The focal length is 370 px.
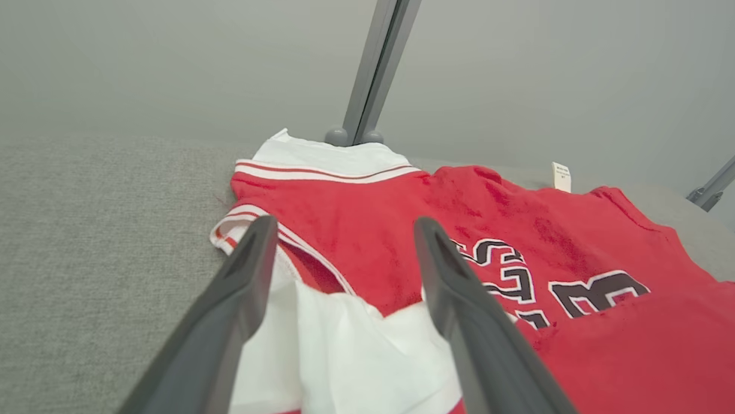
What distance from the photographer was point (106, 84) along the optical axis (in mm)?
498

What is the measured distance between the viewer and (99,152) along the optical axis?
0.256 meters

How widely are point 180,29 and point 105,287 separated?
0.429m

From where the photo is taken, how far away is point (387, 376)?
15.0 centimetres

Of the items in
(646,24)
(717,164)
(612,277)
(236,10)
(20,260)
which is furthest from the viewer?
(717,164)

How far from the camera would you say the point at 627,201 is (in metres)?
0.408

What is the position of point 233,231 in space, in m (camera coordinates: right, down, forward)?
(-0.078, 0.014, 0.213)

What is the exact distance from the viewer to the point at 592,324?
0.237 m

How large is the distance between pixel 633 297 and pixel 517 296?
0.299ft

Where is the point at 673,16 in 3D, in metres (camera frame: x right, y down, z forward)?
(0.557, -0.348, 0.653)

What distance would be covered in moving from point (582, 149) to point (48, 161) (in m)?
0.927

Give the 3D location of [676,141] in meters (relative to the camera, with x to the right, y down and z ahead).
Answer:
(0.754, -0.159, 0.889)

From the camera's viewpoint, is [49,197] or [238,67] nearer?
[49,197]

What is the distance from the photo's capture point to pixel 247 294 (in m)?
0.079

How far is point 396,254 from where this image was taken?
0.244 m

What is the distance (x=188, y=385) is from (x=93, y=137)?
11.28 inches

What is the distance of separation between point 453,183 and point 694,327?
0.648ft

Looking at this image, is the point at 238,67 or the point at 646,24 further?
the point at 646,24

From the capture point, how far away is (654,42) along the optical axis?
68.4cm

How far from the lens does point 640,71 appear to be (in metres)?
0.723

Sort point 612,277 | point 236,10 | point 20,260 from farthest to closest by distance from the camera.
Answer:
point 236,10 > point 612,277 > point 20,260

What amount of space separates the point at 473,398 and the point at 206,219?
0.655ft

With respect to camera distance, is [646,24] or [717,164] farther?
[717,164]
